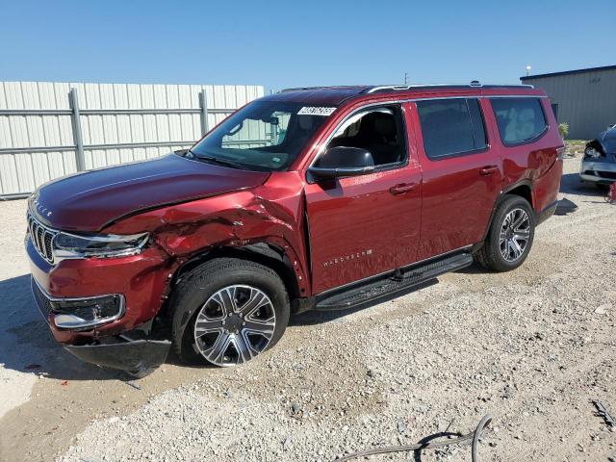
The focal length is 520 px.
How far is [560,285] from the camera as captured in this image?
17.7 ft

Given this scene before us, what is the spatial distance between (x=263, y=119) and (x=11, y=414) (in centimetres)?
306

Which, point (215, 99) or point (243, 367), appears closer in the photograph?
point (243, 367)

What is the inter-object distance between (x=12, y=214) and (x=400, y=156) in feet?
27.4

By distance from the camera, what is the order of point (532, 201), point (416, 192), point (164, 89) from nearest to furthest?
point (416, 192)
point (532, 201)
point (164, 89)

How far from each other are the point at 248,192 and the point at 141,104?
33.7 ft

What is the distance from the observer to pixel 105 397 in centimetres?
350

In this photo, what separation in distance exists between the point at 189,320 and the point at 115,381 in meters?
0.76

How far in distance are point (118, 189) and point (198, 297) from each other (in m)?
0.95

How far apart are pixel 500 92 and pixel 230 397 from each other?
422 centimetres

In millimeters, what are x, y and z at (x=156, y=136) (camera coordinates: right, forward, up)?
(-3858, 13141, 2413)

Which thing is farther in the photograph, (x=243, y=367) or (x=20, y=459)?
(x=243, y=367)

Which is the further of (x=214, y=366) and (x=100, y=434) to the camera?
(x=214, y=366)

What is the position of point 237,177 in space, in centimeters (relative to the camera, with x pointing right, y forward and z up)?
(-52, 378, 39)

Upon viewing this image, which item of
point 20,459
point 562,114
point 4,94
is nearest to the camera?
point 20,459

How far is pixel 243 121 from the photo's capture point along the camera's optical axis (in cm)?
489

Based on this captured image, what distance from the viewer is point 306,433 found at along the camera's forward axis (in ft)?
10.2

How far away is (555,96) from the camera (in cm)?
2739

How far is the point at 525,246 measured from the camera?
5875 mm

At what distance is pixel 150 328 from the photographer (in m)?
3.43

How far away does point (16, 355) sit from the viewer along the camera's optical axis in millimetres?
4055

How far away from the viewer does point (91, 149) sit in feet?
40.3

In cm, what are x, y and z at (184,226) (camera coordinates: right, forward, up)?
(-80, 334, 3)
